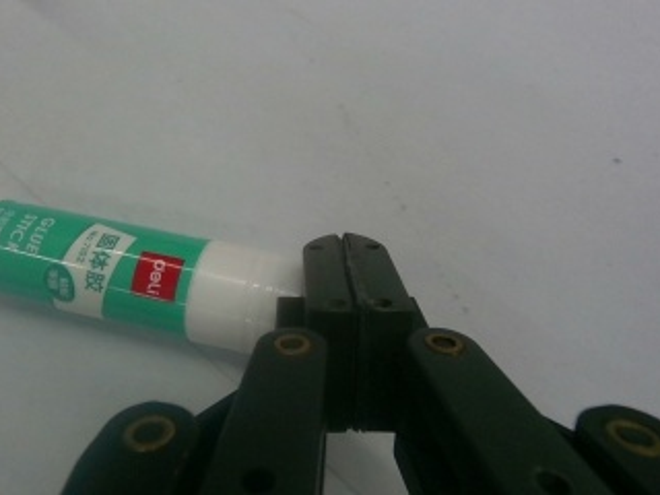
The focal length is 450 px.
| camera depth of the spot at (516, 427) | 0.055 meters |
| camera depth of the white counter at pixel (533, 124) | 0.154 meters |
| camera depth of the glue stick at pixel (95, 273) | 0.107 meters |
